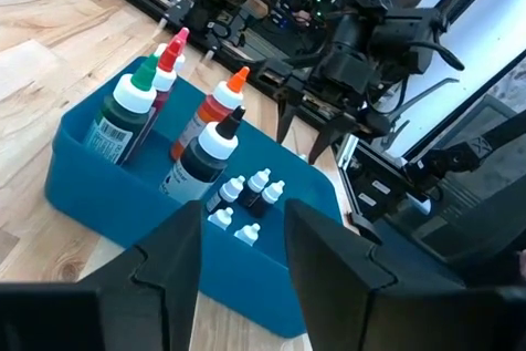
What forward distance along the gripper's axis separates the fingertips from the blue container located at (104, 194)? about 0.128 m
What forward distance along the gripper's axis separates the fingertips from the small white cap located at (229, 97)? about 0.252 m
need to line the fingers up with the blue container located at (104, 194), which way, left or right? left
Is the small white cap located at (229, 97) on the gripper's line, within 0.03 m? yep
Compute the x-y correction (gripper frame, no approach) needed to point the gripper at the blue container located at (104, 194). left 0.087 m, then down 0.055 m
